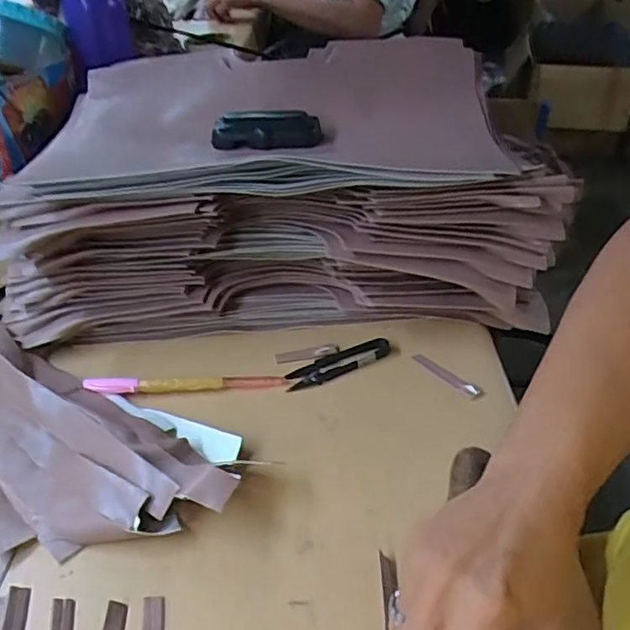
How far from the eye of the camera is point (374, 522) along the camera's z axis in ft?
1.230

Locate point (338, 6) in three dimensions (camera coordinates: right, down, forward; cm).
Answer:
(4.8, -61.6, 114.6)

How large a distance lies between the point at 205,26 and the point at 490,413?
1.090 m

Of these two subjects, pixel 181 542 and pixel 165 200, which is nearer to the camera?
pixel 181 542

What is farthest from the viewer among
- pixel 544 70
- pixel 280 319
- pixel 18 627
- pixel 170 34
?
pixel 544 70

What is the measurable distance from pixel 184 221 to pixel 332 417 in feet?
0.649

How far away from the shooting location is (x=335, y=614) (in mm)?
327

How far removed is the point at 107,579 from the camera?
0.344m

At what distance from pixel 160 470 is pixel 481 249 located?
11.84 inches

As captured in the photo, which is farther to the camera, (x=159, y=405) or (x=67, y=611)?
(x=159, y=405)

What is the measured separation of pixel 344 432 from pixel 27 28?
0.630 meters

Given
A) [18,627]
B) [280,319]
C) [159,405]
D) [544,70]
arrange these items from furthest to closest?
1. [544,70]
2. [280,319]
3. [159,405]
4. [18,627]

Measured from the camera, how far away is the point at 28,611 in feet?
1.085

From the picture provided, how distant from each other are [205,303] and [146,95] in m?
0.306

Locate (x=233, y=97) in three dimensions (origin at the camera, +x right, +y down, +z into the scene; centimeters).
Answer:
(-9.6, -25.6, 67.8)

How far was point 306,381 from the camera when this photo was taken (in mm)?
474

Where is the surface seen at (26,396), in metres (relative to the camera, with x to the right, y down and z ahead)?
(-0.220, 0.062, 0.438)

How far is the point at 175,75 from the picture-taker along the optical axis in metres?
0.648

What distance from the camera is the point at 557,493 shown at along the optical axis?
27.0 centimetres

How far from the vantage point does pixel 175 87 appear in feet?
2.160

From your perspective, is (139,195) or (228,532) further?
(139,195)

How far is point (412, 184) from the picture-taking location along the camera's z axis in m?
0.461

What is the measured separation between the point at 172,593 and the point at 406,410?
21.2 cm
